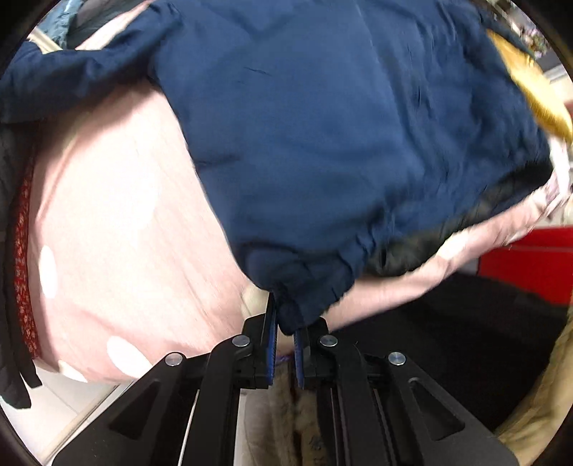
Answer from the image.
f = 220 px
Q1. How far back from the lens is the surface at 179,318? Tell me briefly.
A1. Approximately 18.0 cm.

Q2. Using depth, how far is the surface at 202,109 from the surface at 178,205? Tell me briefly.
A2. My estimate is 8.5 cm.

Q3. The surface at 236,94 is how far from the camera? Tell me briefly.
A3. It's about 13.6 cm away.

Q4. For this image, is the surface at 178,205 less than 10 cm away from the camera?
A4. Nope

Q5. Tell me the distance from the camera to the surface at 209,323. Tell me briefly.
A5. It's roughly 18.1 cm from the lens.

Q6. Give the depth of the surface at 163,207 relative to the camera. Tell me briefly.
A6. The camera is 17.7 cm from the surface at 163,207.

